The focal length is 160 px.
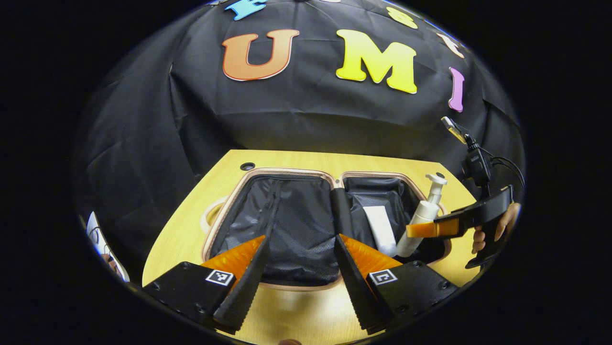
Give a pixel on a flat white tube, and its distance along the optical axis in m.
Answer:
[379,230], 0.281 m

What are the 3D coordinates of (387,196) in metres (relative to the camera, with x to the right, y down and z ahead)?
(0.240, 0.072, 0.388)

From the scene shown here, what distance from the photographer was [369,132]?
539 millimetres

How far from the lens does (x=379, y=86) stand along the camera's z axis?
0.42 m

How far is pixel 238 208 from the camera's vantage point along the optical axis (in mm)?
270

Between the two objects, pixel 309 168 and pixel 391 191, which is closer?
pixel 391 191

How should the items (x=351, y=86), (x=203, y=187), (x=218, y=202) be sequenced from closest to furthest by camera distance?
(x=218, y=202) → (x=203, y=187) → (x=351, y=86)

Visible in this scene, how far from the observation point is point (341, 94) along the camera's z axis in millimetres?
457

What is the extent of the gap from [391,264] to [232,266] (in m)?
0.11

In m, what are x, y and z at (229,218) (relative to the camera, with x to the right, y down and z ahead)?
(-0.136, 0.089, 0.237)

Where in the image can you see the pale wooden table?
[181,239]

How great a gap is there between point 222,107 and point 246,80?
15.3 centimetres

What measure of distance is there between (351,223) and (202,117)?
26.66 inches

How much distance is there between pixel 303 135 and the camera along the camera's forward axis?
22.06 inches

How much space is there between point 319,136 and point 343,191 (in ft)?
1.07

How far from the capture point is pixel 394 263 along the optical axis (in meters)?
0.08

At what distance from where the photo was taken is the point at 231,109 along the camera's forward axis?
0.49 meters

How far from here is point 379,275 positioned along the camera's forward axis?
61mm

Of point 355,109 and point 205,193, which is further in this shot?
point 355,109
